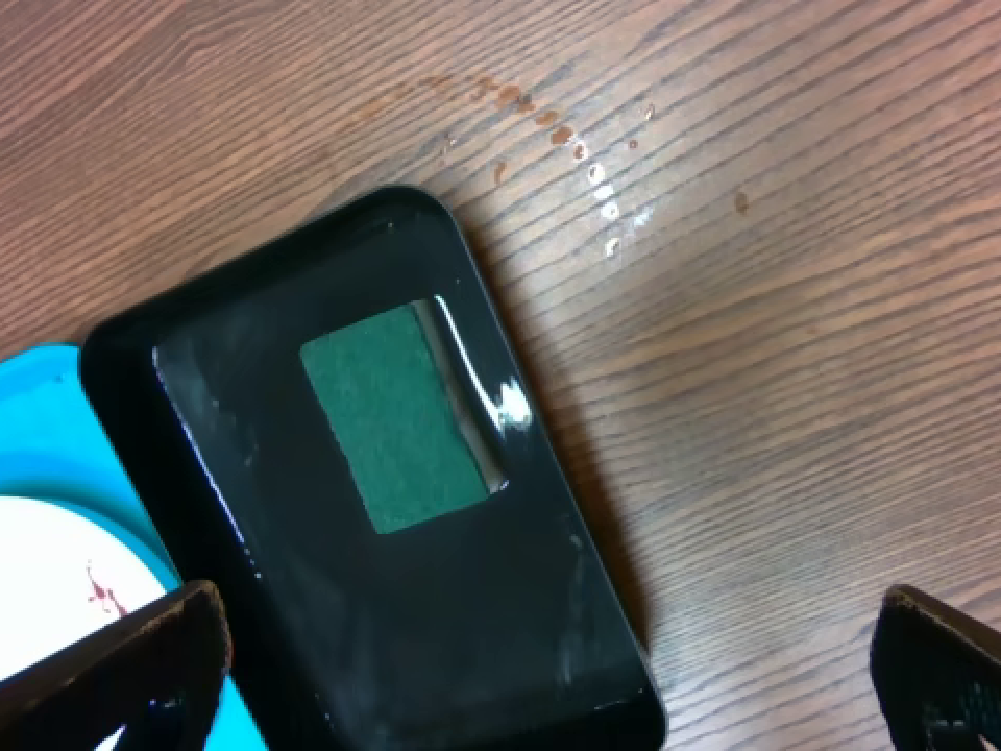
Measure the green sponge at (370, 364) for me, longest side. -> 8.9 cm
